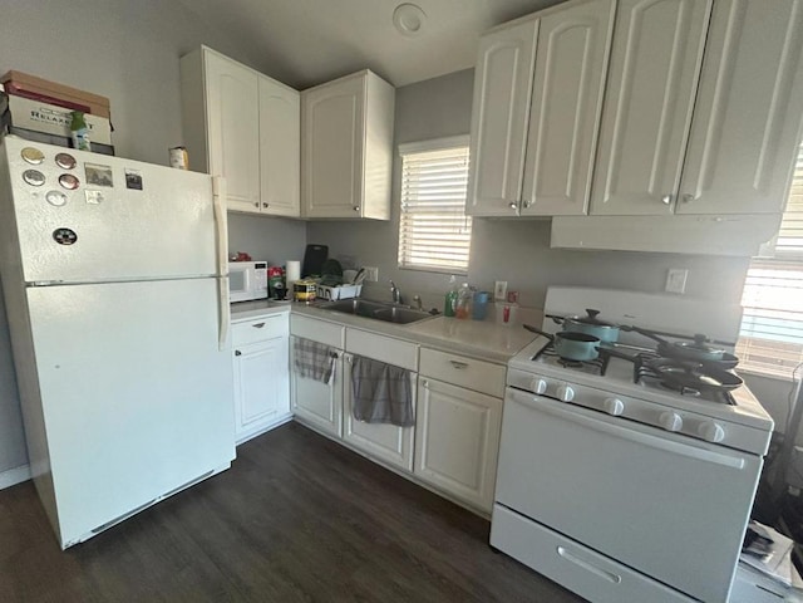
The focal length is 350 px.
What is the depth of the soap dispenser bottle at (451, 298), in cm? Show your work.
Edge pixels: (453, 274), (448, 317)
Actual size ≈ 28.1 cm
Apparent size = √((453 − 448)² + (317 − 274)²) = 43 px
Depth = focal length × actual size / apparent size = 350 × 28.1 / 43 = 228.7 cm
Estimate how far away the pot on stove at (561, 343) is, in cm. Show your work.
Edge pixels: (525, 329), (600, 341)
Actual size ≈ 30.7 cm
Apparent size = √((600 − 525)² + (341 − 329)²) = 76 px
Depth = focal length × actual size / apparent size = 350 × 30.7 / 76 = 141.4 cm
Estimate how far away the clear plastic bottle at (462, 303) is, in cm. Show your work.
Edge pixels: (465, 282), (461, 318)
Actual size ≈ 23.6 cm
Apparent size = √((465 − 461)² + (318 − 282)²) = 36 px
Depth = focal length × actual size / apparent size = 350 × 23.6 / 36 = 229.4 cm
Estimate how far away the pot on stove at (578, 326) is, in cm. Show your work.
Edge pixels: (546, 314), (619, 335)
Actual size ≈ 35.2 cm
Apparent size = √((619 − 546)² + (335 − 314)²) = 76 px
Depth = focal length × actual size / apparent size = 350 × 35.2 / 76 = 162.1 cm
